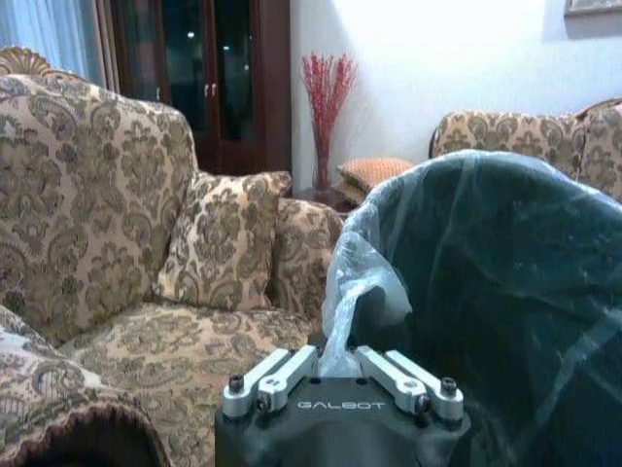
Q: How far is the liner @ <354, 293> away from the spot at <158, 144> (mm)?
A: 1233 mm
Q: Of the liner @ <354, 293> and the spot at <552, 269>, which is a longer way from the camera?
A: The spot at <552, 269>
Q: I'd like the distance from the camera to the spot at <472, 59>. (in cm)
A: 203.9 cm
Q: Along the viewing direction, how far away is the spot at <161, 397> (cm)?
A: 70.5 cm
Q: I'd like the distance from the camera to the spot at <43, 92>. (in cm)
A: 90.2 cm
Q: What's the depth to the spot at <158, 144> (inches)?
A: 47.6 in
